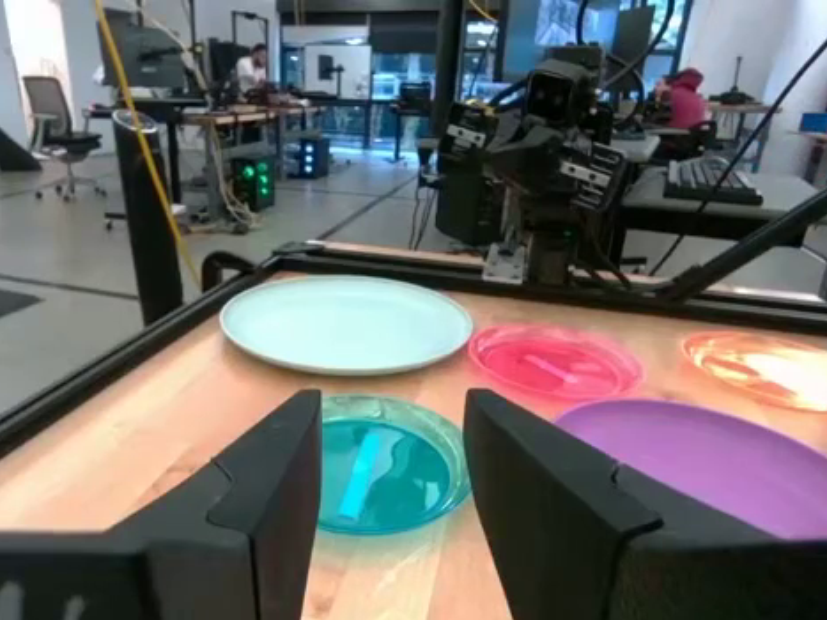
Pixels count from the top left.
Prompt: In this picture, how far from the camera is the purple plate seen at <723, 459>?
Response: About 41.1 centimeters.

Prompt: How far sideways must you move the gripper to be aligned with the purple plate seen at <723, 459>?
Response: Right 26.5 centimeters.

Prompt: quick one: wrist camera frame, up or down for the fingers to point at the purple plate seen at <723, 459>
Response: Down.

